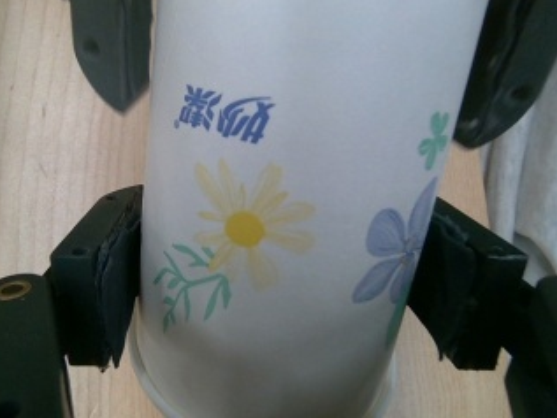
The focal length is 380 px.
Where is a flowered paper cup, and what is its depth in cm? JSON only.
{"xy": [308, 90], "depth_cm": 4.6}
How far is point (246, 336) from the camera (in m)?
0.058
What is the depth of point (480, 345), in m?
0.068
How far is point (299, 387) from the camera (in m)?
0.060
